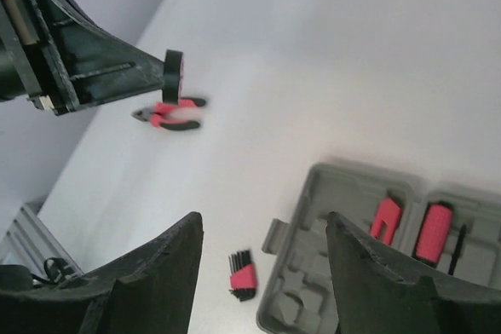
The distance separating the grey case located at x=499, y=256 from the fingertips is 263 millimetres.
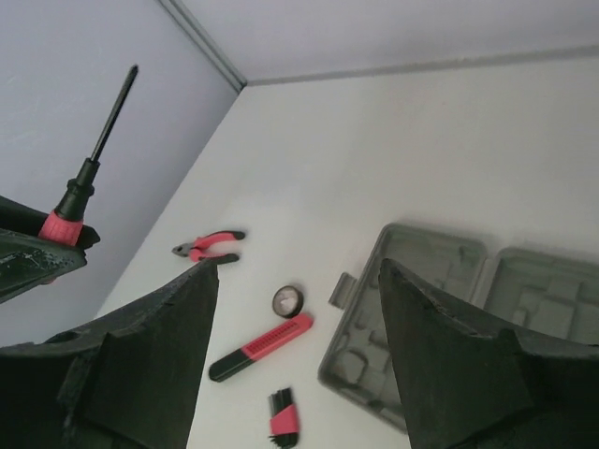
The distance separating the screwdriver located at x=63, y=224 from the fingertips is 173 millimetres.
